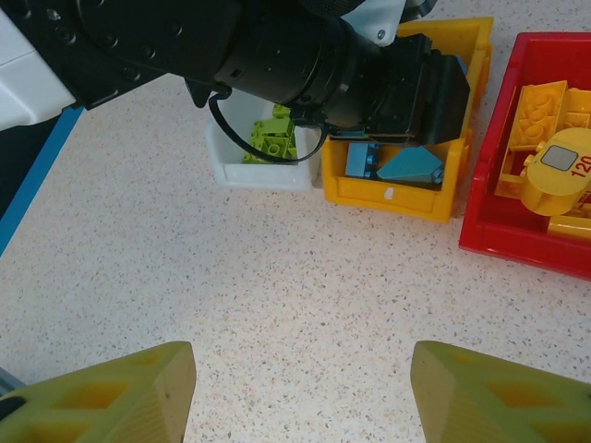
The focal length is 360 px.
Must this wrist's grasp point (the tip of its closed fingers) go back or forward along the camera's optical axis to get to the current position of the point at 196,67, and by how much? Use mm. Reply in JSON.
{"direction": "forward", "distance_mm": 57}

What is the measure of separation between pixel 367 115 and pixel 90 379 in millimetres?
208

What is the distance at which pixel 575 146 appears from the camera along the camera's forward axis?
25.9 centimetres

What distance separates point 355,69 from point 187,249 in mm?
315

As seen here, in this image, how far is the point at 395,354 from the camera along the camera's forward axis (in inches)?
12.37

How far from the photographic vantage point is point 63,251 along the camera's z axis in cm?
53.0

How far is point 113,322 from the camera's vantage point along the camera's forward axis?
0.444 metres

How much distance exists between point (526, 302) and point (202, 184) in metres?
0.379

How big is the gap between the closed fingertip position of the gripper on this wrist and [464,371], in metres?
0.039

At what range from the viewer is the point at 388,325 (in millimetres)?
325

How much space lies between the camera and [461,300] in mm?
311

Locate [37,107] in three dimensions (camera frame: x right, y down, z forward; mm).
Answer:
(-96, -44, 132)

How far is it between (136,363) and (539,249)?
0.290 m

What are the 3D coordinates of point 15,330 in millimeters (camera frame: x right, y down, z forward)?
(-397, 149, 504)

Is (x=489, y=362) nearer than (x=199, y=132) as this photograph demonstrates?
Yes

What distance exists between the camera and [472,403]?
0.206 ft

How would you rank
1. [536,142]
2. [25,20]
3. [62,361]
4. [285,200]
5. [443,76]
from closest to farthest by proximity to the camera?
[25,20], [443,76], [536,142], [285,200], [62,361]

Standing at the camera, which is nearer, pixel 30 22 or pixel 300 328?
pixel 30 22

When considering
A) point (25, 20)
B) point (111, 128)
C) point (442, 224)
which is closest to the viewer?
point (25, 20)

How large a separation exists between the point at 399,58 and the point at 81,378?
0.225 metres

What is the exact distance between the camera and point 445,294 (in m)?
0.317

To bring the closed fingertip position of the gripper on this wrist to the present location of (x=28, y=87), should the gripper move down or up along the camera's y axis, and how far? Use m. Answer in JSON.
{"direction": "up", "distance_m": 0.084}

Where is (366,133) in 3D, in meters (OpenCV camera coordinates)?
(0.046, -0.061, 0.238)

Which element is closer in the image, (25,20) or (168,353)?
(168,353)

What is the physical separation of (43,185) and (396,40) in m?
0.633

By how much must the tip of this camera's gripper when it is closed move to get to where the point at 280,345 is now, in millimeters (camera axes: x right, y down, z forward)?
(-18, 84, 262)

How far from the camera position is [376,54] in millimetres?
215
